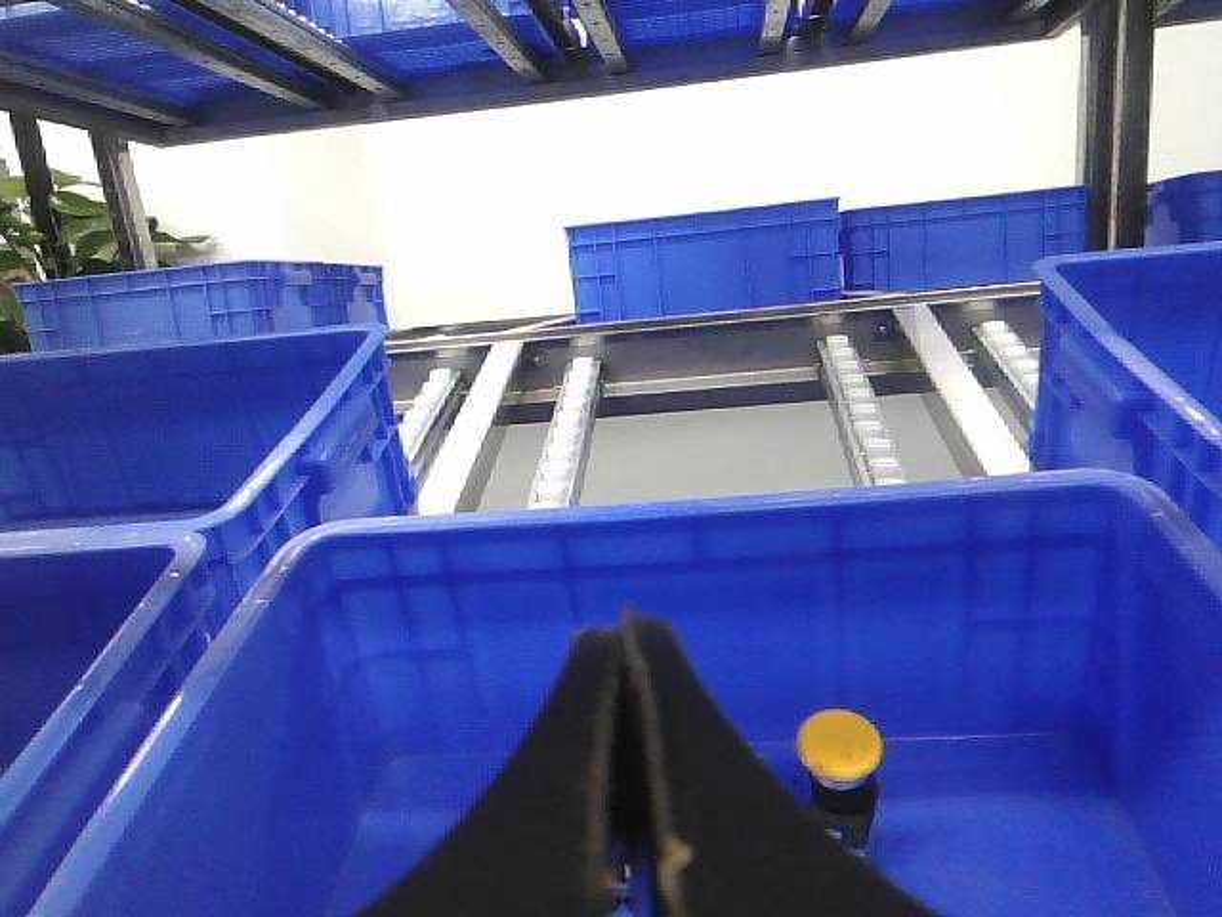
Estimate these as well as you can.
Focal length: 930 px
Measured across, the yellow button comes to 4 cm.
